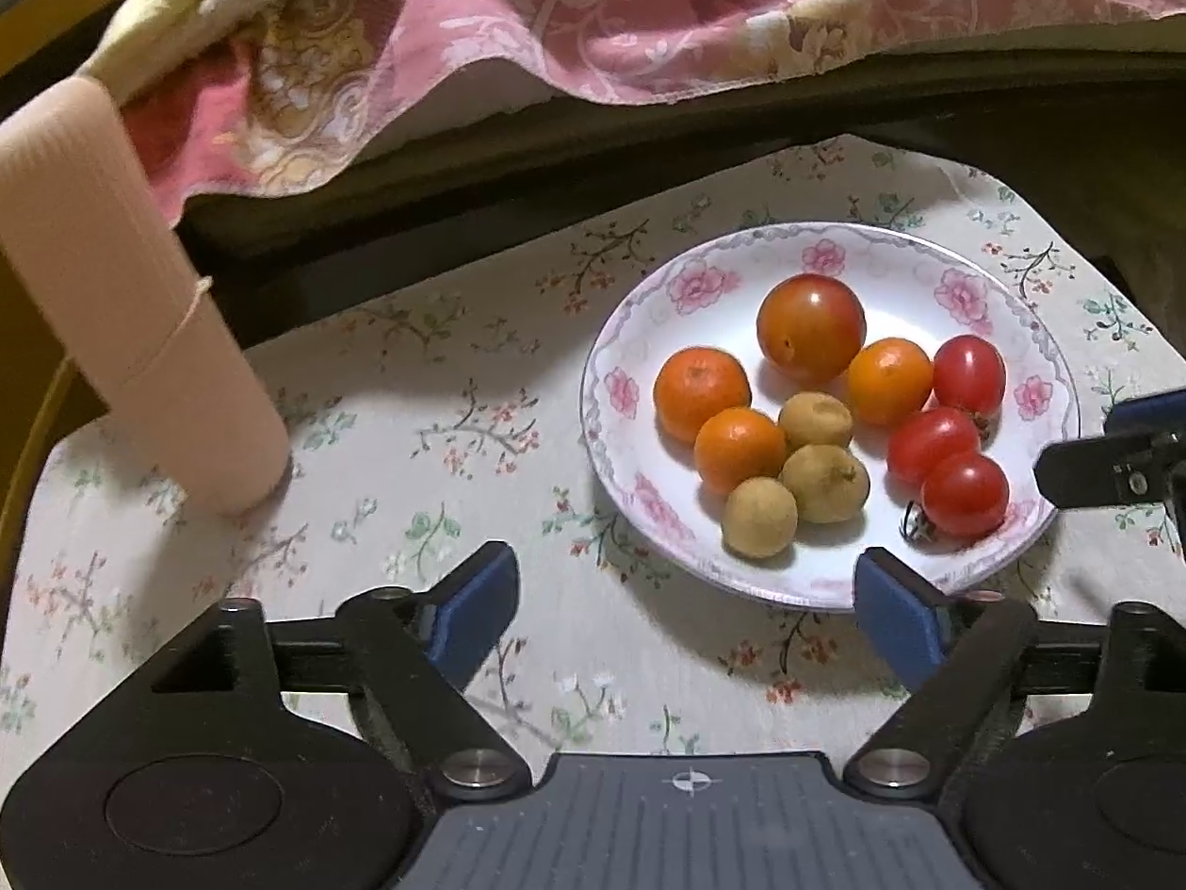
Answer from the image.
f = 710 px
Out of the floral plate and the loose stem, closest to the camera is the loose stem.
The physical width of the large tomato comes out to 4.1 centimeters.
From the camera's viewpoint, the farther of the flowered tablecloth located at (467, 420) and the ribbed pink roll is the flowered tablecloth.
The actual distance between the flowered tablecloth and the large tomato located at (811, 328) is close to 14.6 centimeters.
